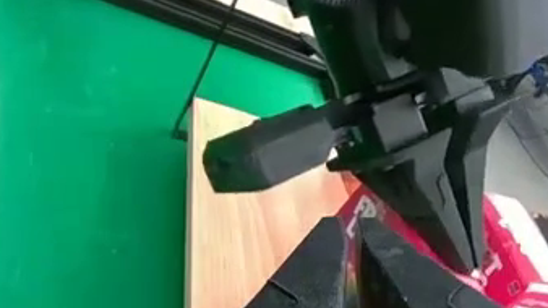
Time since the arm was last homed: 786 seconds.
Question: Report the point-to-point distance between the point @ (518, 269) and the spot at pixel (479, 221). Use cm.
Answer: Approximately 6.3 cm

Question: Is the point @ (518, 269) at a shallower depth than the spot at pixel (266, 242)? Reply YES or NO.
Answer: YES

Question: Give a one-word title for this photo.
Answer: Gripper

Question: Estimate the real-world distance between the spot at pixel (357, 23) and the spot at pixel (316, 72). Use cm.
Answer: Approximately 48.1 cm

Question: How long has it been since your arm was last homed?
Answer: It has been 786 seconds since the arm was last homed.

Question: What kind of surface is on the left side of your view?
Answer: A plain green surface

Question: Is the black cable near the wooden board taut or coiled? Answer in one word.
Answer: Taut

